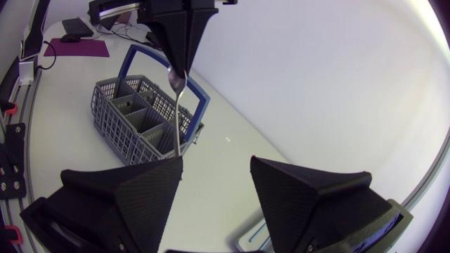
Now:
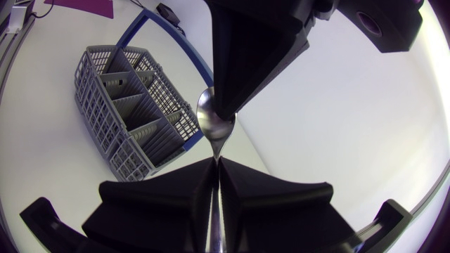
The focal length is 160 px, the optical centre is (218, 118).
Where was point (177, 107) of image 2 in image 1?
[177, 113]
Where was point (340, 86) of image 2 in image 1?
[329, 59]
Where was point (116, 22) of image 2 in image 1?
[112, 59]
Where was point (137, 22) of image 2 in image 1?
[129, 56]
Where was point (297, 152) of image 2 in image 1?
[307, 132]
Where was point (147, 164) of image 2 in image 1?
[156, 154]
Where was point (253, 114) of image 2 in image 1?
[257, 109]
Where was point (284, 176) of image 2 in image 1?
[300, 158]
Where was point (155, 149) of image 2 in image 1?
[166, 148]
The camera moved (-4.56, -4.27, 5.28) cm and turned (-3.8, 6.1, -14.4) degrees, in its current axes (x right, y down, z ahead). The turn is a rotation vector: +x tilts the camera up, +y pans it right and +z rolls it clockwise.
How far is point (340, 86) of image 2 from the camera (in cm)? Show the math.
Same point in image 1: (329, 59)
Lens distortion: too large to triangulate
Depth by eye: about 56.2 cm
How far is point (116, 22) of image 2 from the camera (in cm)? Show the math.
Same point in image 1: (112, 59)
Lens distortion: too large to triangulate
Depth by eye: about 46.0 cm
